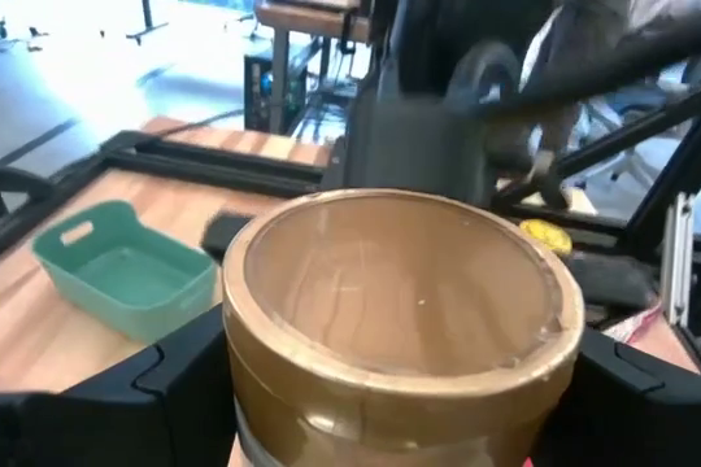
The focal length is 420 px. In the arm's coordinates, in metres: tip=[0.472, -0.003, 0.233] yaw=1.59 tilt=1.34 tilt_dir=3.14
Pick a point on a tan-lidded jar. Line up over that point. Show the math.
Tan-lidded jar: pixel (404, 310)
Going straight down, the gripper lands at: (375, 310)
Gap right in the picture ~ 0.004 m
Gap up in the picture ~ -0.010 m
Picture right, in the arm's axes = (cos(yaw), sin(yaw)) = (cos(1.59), sin(1.59)) = (-0.019, 1.000)
Picture up, in the arm's axes = (-sin(yaw), cos(yaw)) = (-1.000, -0.019)
Move = gap right * picture right + gap up * picture up = 0.004 * (-0.019, 1.000) + (-0.010) * (-1.000, -0.019) = (0.010, 0.004) m
Target = tip + move = (0.472, -0.003) + (0.010, 0.004) = (0.482, 0.001) m
Length of the move = sqrt(0.010**2 + 0.004**2) = 0.011 m
Lined up to begin with (within 0.02 m)? 0.011 < 0.02, so yes
